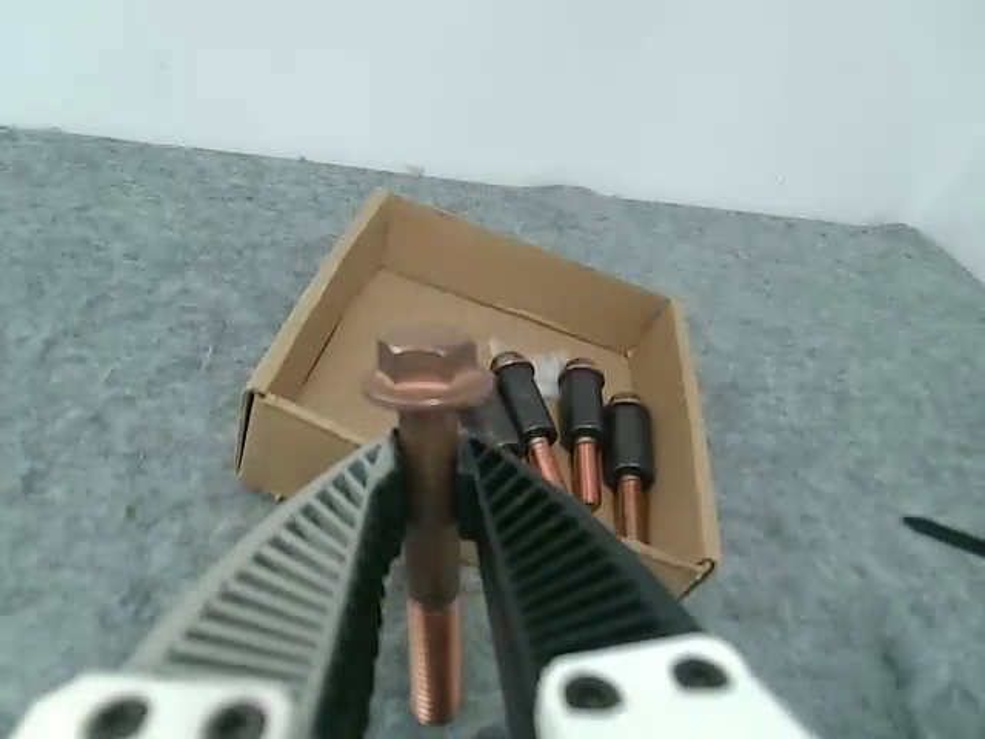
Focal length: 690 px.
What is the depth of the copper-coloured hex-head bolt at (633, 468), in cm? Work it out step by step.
Real size ≈ 1.7 cm
Edge pixels: (605, 468), (654, 468)
Apparent size = 654 - 605 = 49 px
Distance = focal length * real size / apparent size = 690 * 1.7 / 49 = 23.9 cm
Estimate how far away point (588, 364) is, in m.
0.280
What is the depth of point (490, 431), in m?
0.248
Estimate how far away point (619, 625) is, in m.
0.082
